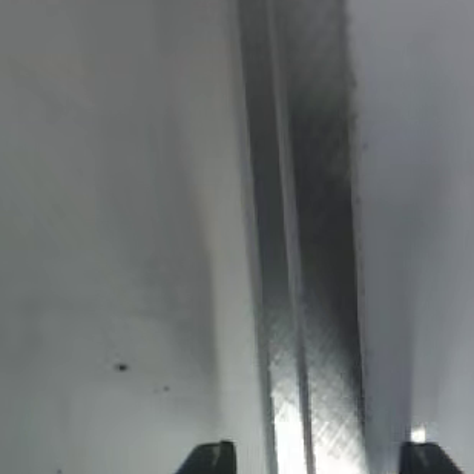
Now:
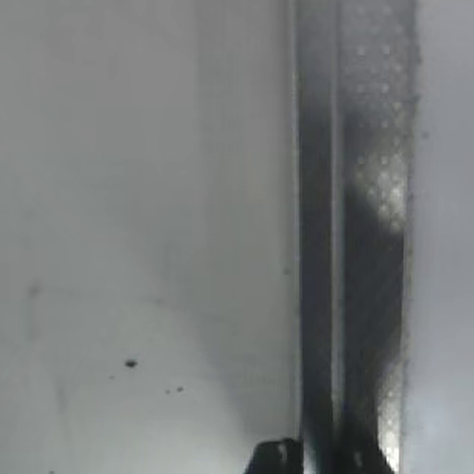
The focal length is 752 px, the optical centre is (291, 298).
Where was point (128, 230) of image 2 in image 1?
[112, 246]
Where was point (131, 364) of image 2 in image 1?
[121, 368]
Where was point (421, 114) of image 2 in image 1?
[366, 128]
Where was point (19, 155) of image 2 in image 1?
[12, 183]
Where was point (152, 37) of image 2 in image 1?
[124, 73]
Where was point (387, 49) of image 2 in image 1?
[331, 73]
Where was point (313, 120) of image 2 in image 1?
[271, 139]
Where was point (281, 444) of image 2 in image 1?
on the gripper
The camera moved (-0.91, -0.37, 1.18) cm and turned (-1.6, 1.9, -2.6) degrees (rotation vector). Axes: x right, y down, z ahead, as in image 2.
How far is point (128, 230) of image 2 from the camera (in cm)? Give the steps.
Same point in image 1: (112, 246)
Lens distortion: small
Without the rotation = (112, 246) rotated by (1.6, -1.9, 2.6) degrees = (88, 216)
Disparity in x = 88 - 128 = -40 px
Pixels from centre = 88 - 291 = -203 px
Depth = (focal length * move right - pixels from centre * move ahead) / disparity = (752 * (-0.91) - (-203) * 1.18) / (-40) = (-684.32 - (-239.54)) / (-40) = -444.78 / (-40) = 11.1 cm
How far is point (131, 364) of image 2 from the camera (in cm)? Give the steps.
Same point in image 1: (121, 368)
Lens distortion: small
Without the rotation = (121, 368) rotated by (1.6, -1.9, 2.6) degrees = (92, 339)
Disparity in x = 92 - 131 = -39 px
Pixels from centre = 92 - 291 = -199 px
Depth = (focal length * move right - pixels from centre * move ahead) / disparity = (752 * (-0.91) - (-199) * 1.18) / (-39) = (-684.32 - (-234.82)) / (-39) = -449.5 / (-39) = 11.5 cm
